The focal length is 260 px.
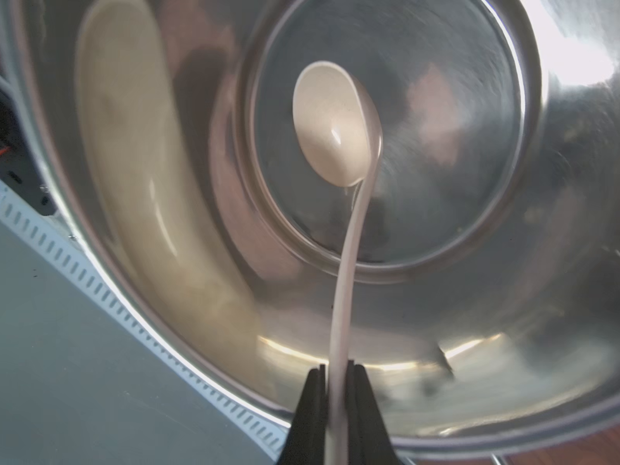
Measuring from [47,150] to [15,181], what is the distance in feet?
0.992

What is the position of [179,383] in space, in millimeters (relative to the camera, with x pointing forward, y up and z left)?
(344, -182, 166)

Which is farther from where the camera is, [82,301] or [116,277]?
[82,301]

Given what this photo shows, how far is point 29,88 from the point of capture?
0.292 feet

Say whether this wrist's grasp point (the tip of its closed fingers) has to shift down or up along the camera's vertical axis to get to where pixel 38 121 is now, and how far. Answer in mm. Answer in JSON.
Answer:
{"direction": "up", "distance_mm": 86}

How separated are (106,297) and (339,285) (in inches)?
13.90

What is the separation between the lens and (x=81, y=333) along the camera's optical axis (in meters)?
0.352

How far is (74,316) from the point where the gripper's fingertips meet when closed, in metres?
0.399

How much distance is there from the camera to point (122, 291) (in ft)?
0.350

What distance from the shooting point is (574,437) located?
0.290 ft

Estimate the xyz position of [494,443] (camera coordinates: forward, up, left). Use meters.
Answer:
(0.093, -0.074, -0.070)

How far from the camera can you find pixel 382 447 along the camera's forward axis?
0.060m

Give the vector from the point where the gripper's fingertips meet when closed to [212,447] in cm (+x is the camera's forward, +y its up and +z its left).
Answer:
(26.0, -21.8, 13.5)

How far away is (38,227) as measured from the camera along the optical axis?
325mm

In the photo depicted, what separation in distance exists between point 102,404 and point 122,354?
0.274 ft

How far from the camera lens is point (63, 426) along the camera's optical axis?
1.255 ft

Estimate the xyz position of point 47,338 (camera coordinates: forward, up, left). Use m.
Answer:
(0.362, -0.130, 0.345)

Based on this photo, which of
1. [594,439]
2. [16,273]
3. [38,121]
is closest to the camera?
[38,121]

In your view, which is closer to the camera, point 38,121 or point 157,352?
point 38,121

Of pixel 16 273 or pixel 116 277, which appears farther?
pixel 16 273

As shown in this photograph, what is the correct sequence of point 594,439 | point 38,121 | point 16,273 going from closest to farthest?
point 38,121
point 594,439
point 16,273

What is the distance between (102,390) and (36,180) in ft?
0.852

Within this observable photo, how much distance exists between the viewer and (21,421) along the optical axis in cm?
38.8

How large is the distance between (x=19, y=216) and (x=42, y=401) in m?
0.244

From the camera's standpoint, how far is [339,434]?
0.063 metres

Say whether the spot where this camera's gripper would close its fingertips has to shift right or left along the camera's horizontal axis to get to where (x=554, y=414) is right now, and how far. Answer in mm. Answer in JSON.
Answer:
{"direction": "right", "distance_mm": 88}
